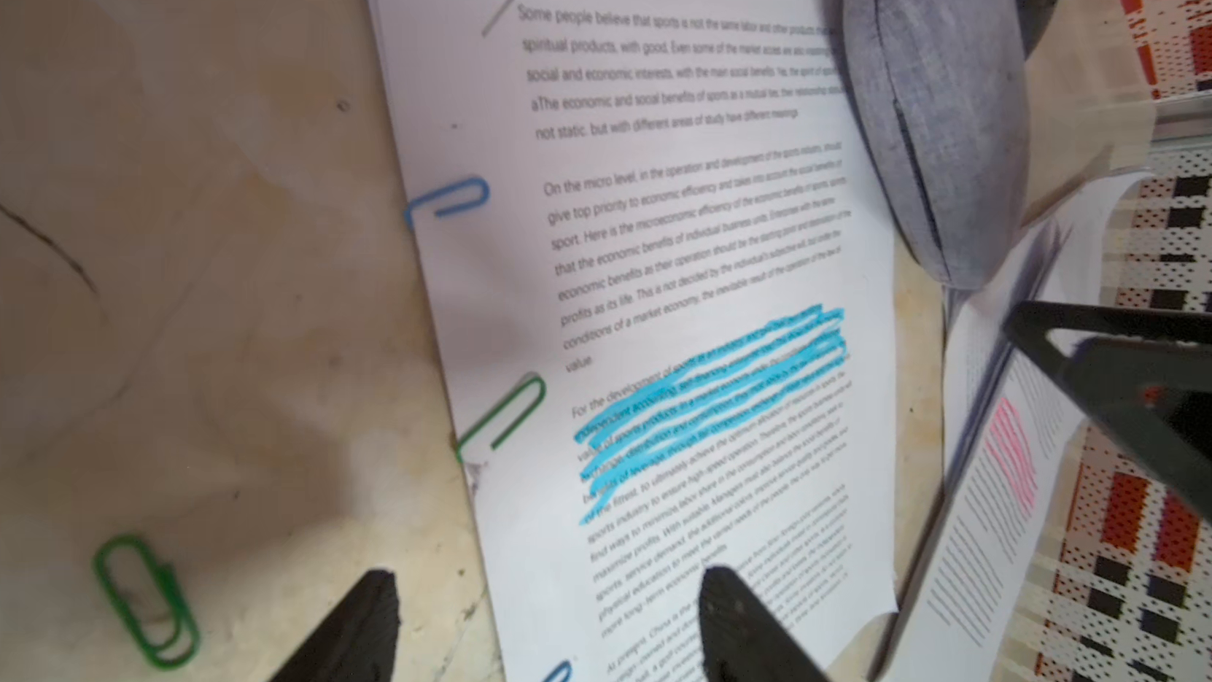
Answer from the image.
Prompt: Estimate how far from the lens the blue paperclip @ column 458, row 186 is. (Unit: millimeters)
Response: 114 mm

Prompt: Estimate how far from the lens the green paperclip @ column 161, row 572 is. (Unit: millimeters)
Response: 92 mm

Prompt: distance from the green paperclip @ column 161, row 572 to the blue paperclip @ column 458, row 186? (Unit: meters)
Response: 0.093 m

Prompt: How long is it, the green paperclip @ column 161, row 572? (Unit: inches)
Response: 1.1 in

